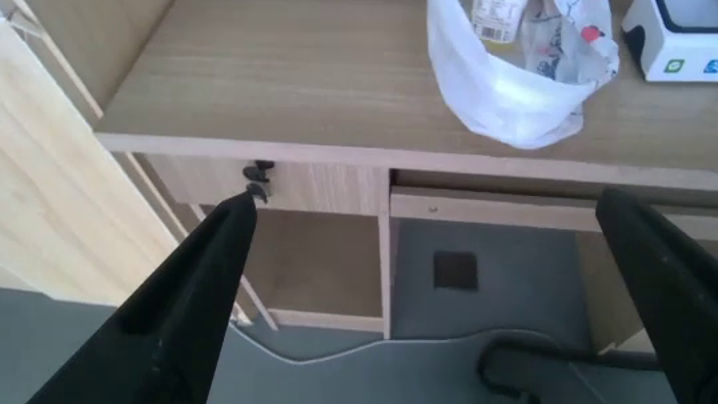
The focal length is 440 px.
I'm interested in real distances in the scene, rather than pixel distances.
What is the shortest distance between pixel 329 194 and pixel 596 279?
0.791m

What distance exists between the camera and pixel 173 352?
8.2cm

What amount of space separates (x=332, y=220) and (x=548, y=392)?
24.90 inches

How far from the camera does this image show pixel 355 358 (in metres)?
1.024

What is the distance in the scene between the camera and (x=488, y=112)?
40.7cm

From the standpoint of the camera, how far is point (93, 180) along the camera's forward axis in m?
0.613

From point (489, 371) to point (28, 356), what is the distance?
1.086 meters

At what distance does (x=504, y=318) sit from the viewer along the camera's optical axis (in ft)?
3.480

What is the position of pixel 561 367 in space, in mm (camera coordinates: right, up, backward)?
(465, -381, -984)

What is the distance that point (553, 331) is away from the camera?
3.392ft

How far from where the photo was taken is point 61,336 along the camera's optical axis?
43.34 inches

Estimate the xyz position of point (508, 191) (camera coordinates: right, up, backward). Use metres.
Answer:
(0.182, 0.012, -0.539)

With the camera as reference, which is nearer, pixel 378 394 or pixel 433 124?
pixel 433 124

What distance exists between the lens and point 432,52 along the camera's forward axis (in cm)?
47.4

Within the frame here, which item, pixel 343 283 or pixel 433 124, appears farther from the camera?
pixel 343 283

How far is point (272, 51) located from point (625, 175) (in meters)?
0.419

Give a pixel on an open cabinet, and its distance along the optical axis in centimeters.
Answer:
(317, 255), 104.3 centimeters

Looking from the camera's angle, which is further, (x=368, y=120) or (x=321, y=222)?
(x=321, y=222)

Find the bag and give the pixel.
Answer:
(517, 68)
